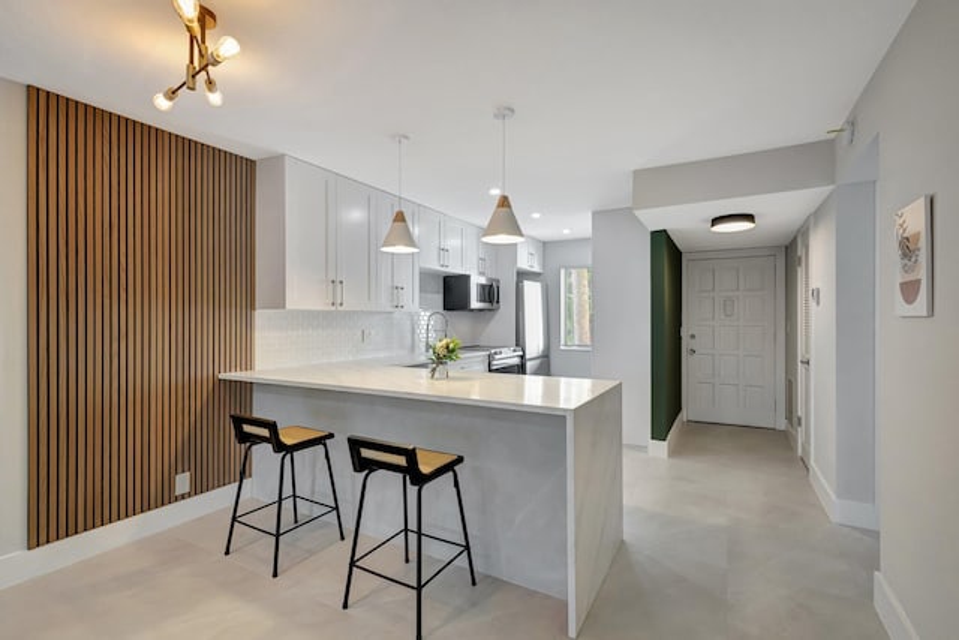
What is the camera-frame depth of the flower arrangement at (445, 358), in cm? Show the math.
Edges: (445, 337), (445, 378)
True size parallel to the image plane ≈ 25.0 cm
Size in pixels = 378 − 337 = 41 px
Focal length ≈ 480 px
Distance from the camera = focal length × true size / size in pixels = 480 × 25.0 / 41 = 292.7 cm
